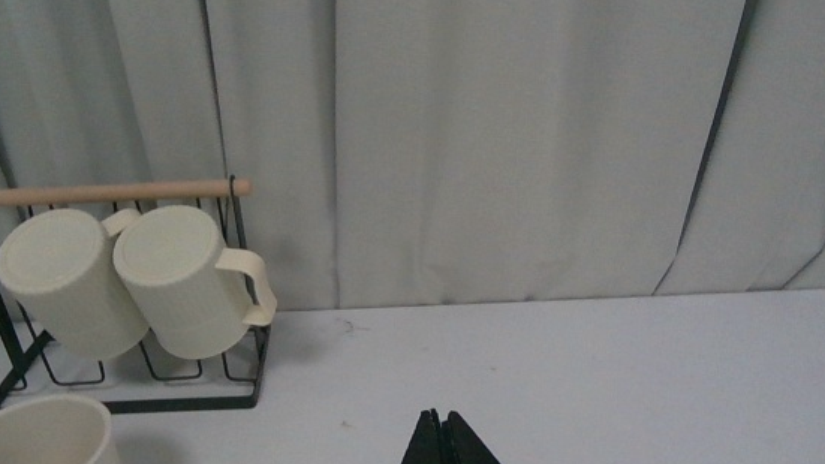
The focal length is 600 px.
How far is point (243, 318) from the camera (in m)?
0.465
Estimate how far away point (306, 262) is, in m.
0.588
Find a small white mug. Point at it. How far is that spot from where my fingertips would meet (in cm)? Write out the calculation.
Where the fingertips would meet: at (414, 422), depth ≈ 10.0 cm
Small white mug: at (56, 267), depth ≈ 40.0 cm
Ahead = object depth - fingertip depth = 40.0 - 10.0 = 30.0 cm
Right of the fingertips ≈ -21.8 cm
Down from the fingertips ≈ -3.7 cm
Straight-line distance = √(ahead² + right² + down²) = √(30.0² + (-21.8)² + (-3.7)²) = 37.3 cm
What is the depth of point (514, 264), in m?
0.598
